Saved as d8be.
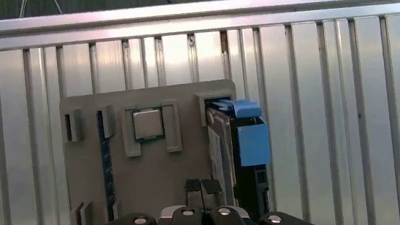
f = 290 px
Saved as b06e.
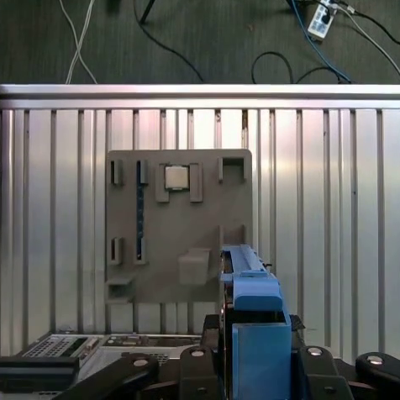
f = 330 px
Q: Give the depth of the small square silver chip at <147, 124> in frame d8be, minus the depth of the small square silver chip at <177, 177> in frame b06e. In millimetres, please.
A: -138 mm
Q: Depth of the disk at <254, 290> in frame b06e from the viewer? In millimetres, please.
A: roughly 127 mm
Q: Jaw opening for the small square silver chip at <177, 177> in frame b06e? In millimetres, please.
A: roughly 33 mm
